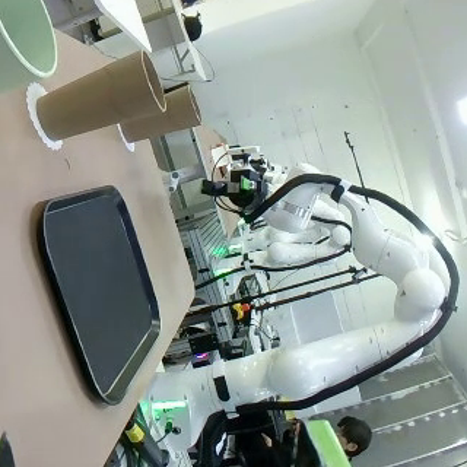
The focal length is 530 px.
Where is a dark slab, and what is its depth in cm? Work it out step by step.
Location: (95, 289)
Endpoints: (71, 196), (132, 378)
Span in the image = √((132 − 71)² + (378 − 196)²) = 192 px
Real span ≈ 27.8 cm
Distance from the camera = focal length × real span ÷ span in the image = 530 × 27.8 ÷ 192 = 76.7 cm
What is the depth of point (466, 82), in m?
3.075
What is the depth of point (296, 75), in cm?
493.4
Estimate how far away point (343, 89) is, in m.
4.851
